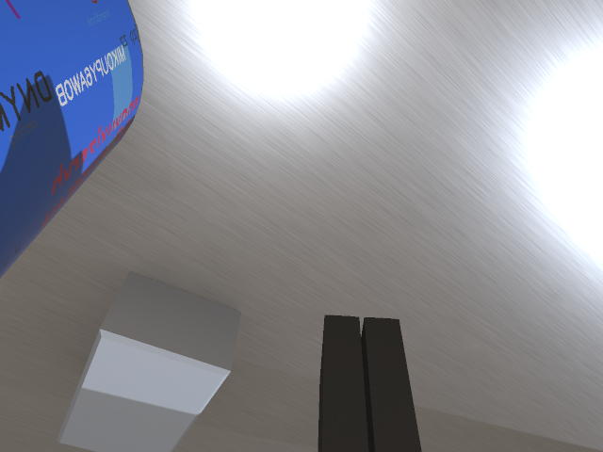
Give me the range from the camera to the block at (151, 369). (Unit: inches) 5.0 in
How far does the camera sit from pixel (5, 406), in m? 0.187 m
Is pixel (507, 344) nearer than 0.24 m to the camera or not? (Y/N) Y
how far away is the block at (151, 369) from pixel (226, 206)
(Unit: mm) 54 mm
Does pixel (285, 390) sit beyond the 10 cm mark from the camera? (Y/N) Y
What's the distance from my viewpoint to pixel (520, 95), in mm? 105 mm
